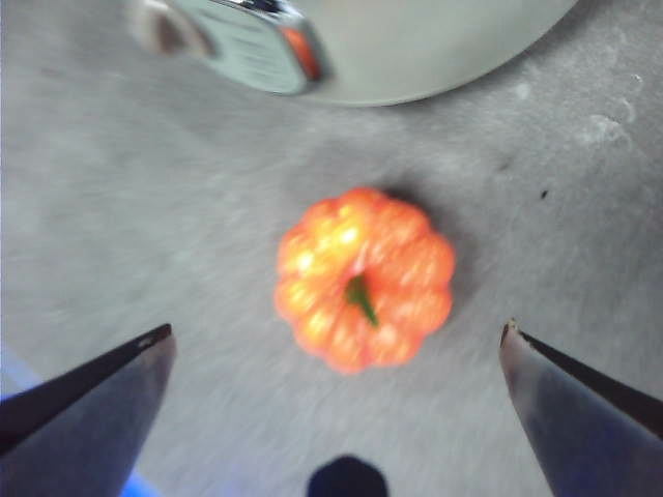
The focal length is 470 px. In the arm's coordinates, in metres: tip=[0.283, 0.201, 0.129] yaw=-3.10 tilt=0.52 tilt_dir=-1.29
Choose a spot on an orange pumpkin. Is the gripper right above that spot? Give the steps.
Orange pumpkin: at (363, 292)
Where the gripper would land: (359, 328)
Gap right in the picture ~ 0.002 m
Gap up in the picture ~ 0.016 m
Picture right, in the arm's axes = (cos(yaw), sin(yaw)) = (cos(-3.10), sin(-3.10)) = (-0.999, -0.042)
Picture up, in the arm's axes = (-sin(yaw), cos(yaw)) = (0.042, -0.999)
Move = gap right * picture right + gap up * picture up = 0.002 * (-0.999, -0.042) + 0.016 * (0.042, -0.999) = (-0.001, -0.016) m
Goal = tip + move = (0.283, 0.201) + (-0.001, -0.016) = (0.282, 0.185) m
Length of the move = sqrt((-0.001)**2 + (-0.016)**2) = 0.016 m
Lined up (within 0.02 m)? 0.016 < 0.02, so yes
